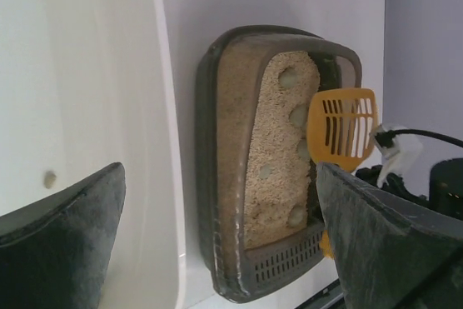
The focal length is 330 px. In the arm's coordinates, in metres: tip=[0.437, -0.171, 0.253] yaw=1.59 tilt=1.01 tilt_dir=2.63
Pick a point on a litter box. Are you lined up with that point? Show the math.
Litter box: at (249, 266)
Spot straight below the gripper: (80, 139)
Offset right in the picture ≈ 0.174 m
Offset up in the picture ≈ -0.164 m
Picture right, in the arm's axes = (cos(yaw), sin(yaw)) = (cos(1.59), sin(1.59)) = (-0.019, 1.000)
Picture up, in the arm's axes = (-sin(yaw), cos(yaw)) = (-1.000, -0.019)
Move = offset right × picture right + offset up × picture up = 0.174 × (-0.019, 1.000) + (-0.164) × (-1.000, -0.019) = (0.161, 0.177) m
Target = tip + move = (0.437, -0.171) + (0.161, 0.177) = (0.598, 0.006) m
Length of the move = √(0.161² + 0.177²) = 0.239 m
Lined up (within 0.02 m)? 0.239 ≥ 0.02, so no
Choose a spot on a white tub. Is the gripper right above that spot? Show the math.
White tub: at (64, 79)
Spot straight below the gripper: (80, 139)
Offset right in the picture ≈ -0.013 m
Offset up in the picture ≈ 0.060 m
Picture right, in the arm's axes = (cos(yaw), sin(yaw)) = (cos(1.59), sin(1.59)) = (-0.019, 1.000)
Picture up, in the arm's axes = (-sin(yaw), cos(yaw)) = (-1.000, -0.019)
Move = offset right × picture right + offset up × picture up = -0.013 × (-0.019, 1.000) + 0.060 × (-1.000, -0.019) = (-0.060, -0.014) m
Target = tip + move = (0.437, -0.171) + (-0.060, -0.014) = (0.377, -0.185) m
Length of the move = √((-0.060)² + (-0.014)²) = 0.062 m
Lined up (within 0.02 m)? 0.062 ≥ 0.02, so no
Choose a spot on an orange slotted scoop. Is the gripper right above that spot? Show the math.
Orange slotted scoop: at (343, 113)
Spot straight below the gripper: (80, 139)
Offset right in the picture ≈ 0.339 m
Offset up in the picture ≈ 0.022 m
Picture right, in the arm's axes = (cos(yaw), sin(yaw)) = (cos(1.59), sin(1.59)) = (-0.019, 1.000)
Picture up, in the arm's axes = (-sin(yaw), cos(yaw)) = (-1.000, -0.019)
Move = offset right × picture right + offset up × picture up = 0.339 × (-0.019, 1.000) + 0.022 × (-1.000, -0.019) = (-0.028, 0.339) m
Target = tip + move = (0.437, -0.171) + (-0.028, 0.339) = (0.409, 0.168) m
Length of the move = √((-0.028)² + 0.339²) = 0.340 m
Lined up (within 0.02 m)? 0.340 ≥ 0.02, so no
